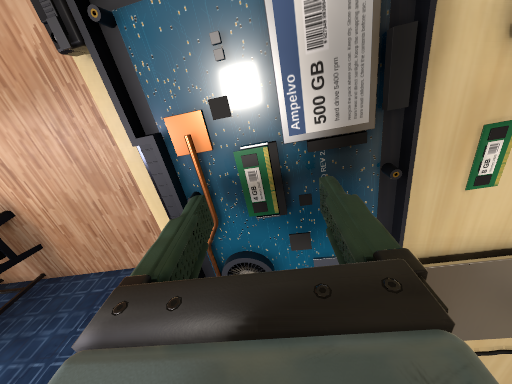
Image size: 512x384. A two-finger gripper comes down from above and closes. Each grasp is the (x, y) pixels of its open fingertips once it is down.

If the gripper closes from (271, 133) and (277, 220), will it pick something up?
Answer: Yes

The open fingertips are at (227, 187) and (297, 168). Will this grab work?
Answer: Yes

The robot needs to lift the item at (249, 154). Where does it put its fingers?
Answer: [[231, 186], [294, 177]]

